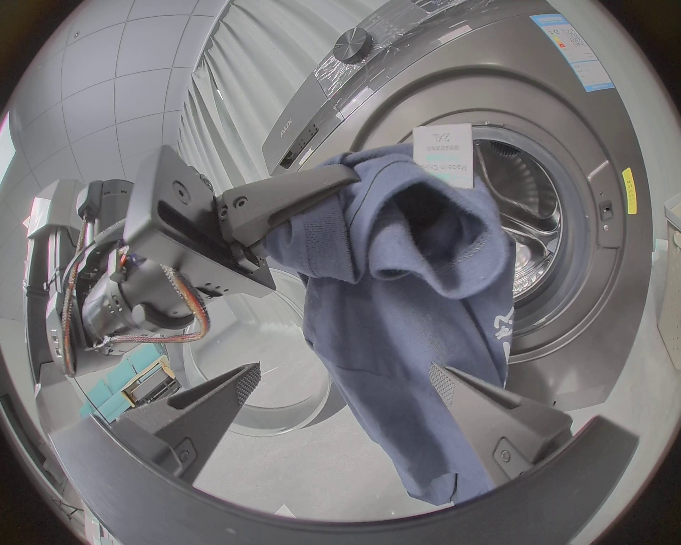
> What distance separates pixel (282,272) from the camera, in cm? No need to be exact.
30
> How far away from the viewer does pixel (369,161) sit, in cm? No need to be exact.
8
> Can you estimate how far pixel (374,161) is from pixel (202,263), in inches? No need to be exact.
4
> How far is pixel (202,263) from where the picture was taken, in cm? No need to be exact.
7
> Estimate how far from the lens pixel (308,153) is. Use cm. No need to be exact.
29
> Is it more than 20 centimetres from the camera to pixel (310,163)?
Yes
